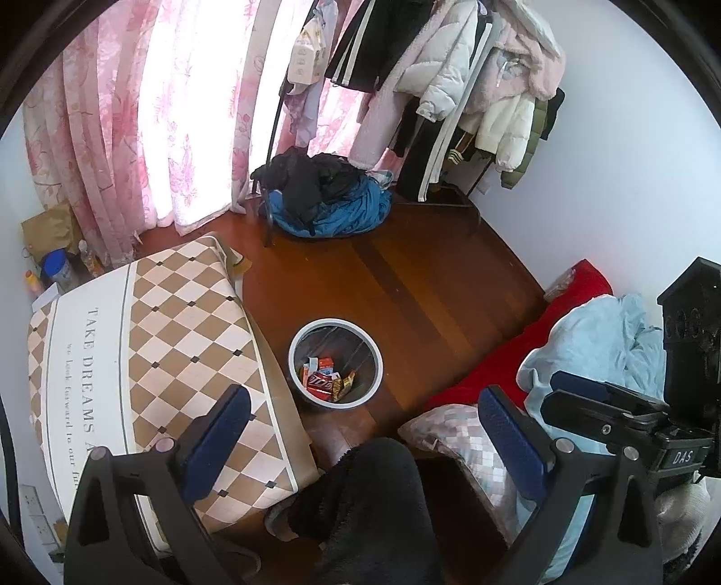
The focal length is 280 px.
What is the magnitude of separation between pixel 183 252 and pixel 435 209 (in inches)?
64.77

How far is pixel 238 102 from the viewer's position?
2.457 feet

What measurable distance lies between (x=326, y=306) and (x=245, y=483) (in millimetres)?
816

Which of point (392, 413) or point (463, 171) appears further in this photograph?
point (463, 171)

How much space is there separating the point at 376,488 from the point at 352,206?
1.10 m

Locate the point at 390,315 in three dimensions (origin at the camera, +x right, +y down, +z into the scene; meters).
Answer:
(0.113, 0.044, 1.185)

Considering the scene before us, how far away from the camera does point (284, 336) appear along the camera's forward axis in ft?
3.22

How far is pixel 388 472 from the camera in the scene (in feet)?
1.35

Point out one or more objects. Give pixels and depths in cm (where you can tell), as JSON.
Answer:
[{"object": "checkered cloth", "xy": [149, 342], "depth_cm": 40.5}, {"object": "red blanket", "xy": [541, 324]}, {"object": "checked pillow", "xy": [464, 446], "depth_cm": 49.6}, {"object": "round white-rimmed trash bin", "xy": [293, 349], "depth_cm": 67.7}, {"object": "clothes rack", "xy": [433, 81], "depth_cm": 69.1}]

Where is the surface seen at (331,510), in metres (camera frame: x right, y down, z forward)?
(-0.058, 0.377, 0.407)

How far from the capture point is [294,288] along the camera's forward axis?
1105 mm

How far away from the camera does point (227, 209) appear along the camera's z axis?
117.4 centimetres

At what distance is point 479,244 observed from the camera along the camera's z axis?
175.6 cm

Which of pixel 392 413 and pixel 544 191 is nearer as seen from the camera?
pixel 392 413

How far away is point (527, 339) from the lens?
90.1 cm

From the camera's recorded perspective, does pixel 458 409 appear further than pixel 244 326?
Yes

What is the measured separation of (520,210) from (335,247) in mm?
1311

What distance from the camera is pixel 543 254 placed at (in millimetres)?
1597
